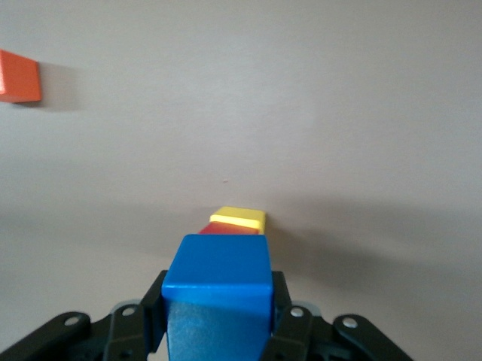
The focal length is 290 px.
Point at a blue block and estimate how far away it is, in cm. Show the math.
Position in the image: (218, 281)
Endpoints: (163, 297), (271, 297)
Apparent size = 271 - 163 = 108 px
Physical size ≈ 4.7 cm
Depth = focal length · physical size / apparent size = 290 · 4.7 / 108 = 12.6 cm
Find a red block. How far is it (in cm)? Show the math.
Position in the image: (19, 71)
Endpoints: (20, 56), (20, 101)
Apparent size = 101 - 56 = 45 px
Physical size ≈ 5.3 cm
Depth = focal length · physical size / apparent size = 290 · 5.3 / 45 = 34.2 cm
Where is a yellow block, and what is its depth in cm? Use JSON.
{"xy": [251, 218], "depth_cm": 29.5}
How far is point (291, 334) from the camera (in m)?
0.102
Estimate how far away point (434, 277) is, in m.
0.306
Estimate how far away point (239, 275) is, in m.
0.132
